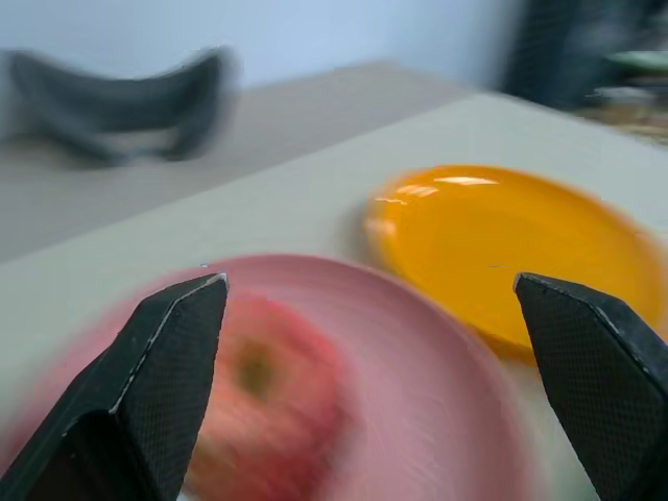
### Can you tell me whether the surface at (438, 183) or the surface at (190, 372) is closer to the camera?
The surface at (190, 372).

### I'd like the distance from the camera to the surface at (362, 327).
8.8 inches.

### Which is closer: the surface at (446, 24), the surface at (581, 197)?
The surface at (581, 197).

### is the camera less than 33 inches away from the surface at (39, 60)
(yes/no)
Yes.

